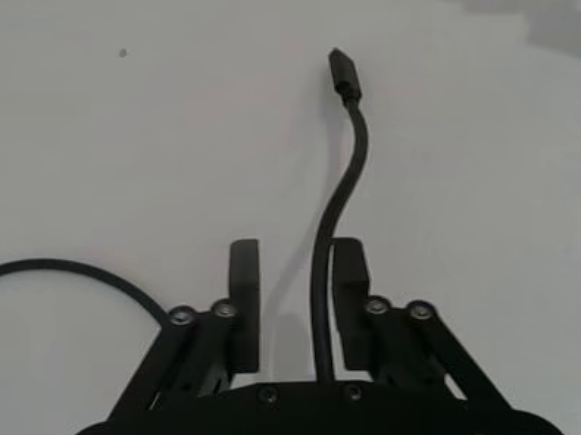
The spot at pixel column 280, row 9 sits deeper in the scene than the spot at pixel column 78, row 403, by 7 centimetres.
In camera coordinates, the spot at pixel column 137, row 288 has a depth of 25 centimetres.
The camera depth at the spot at pixel column 181, row 218 is 27 centimetres.
